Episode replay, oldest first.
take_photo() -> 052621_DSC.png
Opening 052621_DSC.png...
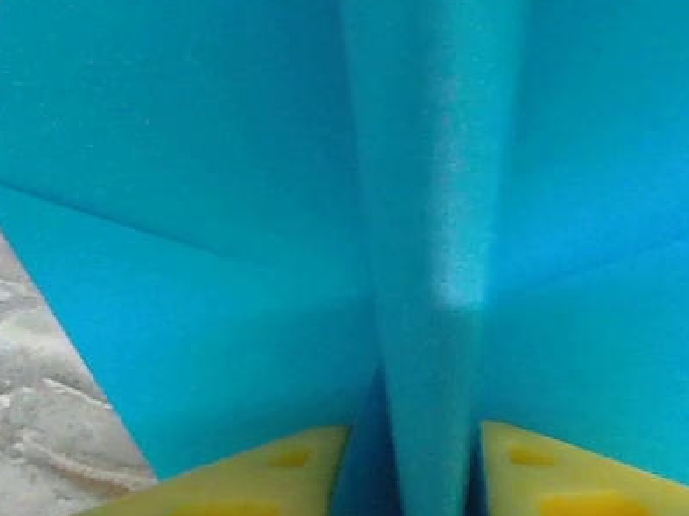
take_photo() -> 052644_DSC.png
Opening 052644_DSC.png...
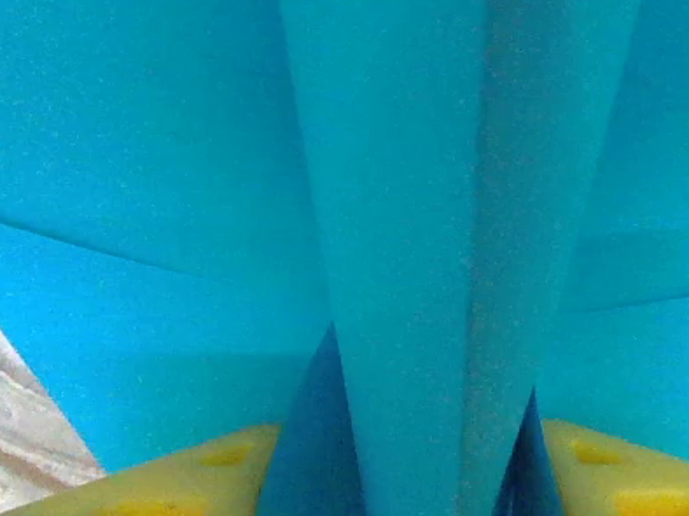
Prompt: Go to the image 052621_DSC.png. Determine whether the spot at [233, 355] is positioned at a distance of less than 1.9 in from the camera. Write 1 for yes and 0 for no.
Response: 0

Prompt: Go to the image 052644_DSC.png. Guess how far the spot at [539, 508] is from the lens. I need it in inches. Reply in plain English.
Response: Estimated at 3.0 in.

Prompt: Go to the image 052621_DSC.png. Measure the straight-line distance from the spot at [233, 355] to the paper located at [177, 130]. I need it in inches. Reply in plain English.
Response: ~1.1 in

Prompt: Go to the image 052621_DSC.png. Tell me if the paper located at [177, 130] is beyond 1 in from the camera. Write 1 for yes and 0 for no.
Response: 1

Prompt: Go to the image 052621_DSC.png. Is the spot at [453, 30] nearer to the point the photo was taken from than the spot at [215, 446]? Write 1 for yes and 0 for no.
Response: 1

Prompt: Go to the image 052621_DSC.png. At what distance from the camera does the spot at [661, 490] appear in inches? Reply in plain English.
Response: Somewhere near 2.8 in.

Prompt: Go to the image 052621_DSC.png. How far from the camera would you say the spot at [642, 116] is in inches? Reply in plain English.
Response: I'd estimate 2.7 in.

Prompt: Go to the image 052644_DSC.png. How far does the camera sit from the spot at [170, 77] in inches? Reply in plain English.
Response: Around 3.3 in.

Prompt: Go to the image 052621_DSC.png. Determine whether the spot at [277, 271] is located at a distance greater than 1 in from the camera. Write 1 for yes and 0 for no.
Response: 1

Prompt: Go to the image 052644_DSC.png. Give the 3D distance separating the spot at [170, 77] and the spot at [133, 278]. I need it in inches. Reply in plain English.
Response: Around 1.0 in, point to point.

